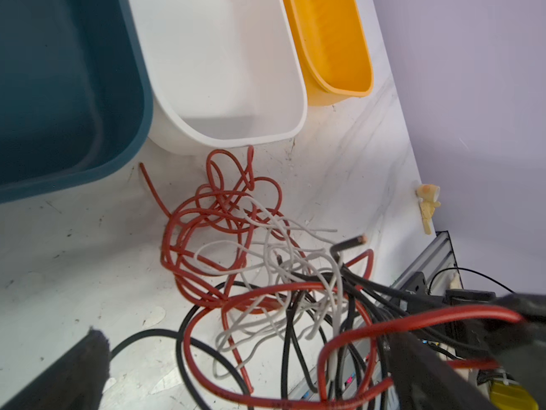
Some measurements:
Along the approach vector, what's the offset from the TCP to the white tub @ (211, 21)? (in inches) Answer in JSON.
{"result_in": 11.2}

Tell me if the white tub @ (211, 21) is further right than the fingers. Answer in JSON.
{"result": false}

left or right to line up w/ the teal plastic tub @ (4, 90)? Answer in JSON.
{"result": "left"}

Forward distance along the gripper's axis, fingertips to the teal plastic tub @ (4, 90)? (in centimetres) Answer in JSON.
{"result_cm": 12.5}

